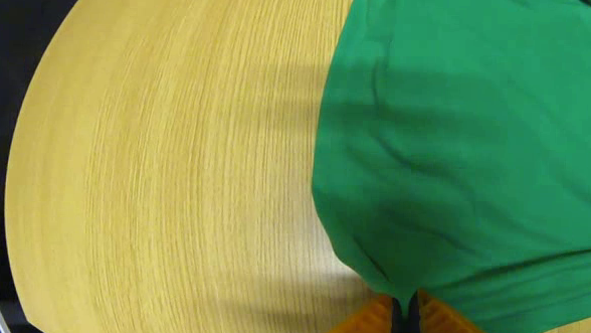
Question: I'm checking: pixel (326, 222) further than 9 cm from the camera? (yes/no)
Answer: yes

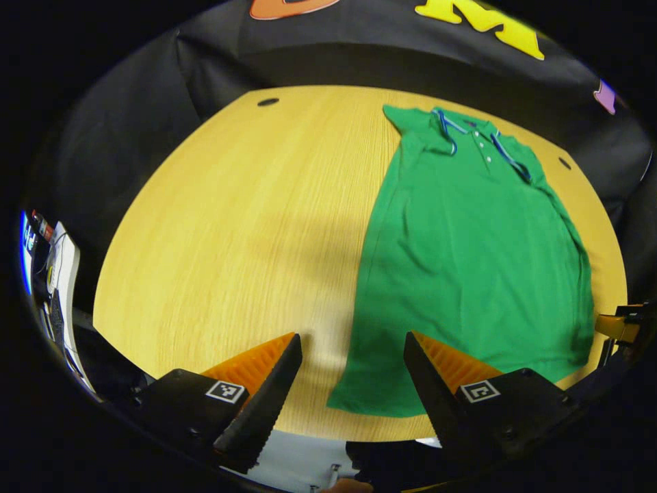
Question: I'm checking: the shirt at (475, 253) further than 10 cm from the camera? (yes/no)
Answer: yes

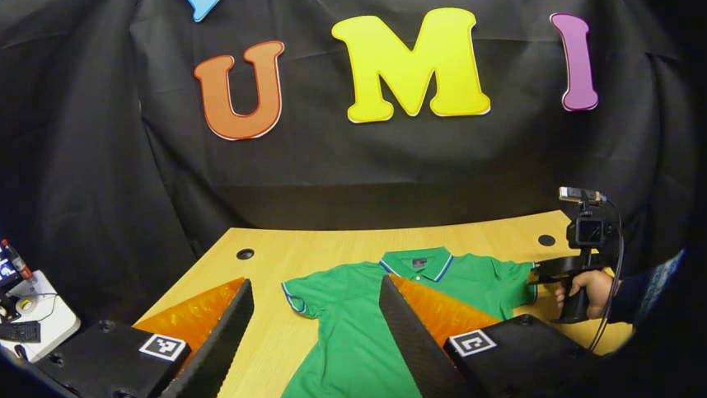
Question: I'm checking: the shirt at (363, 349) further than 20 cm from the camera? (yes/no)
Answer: yes

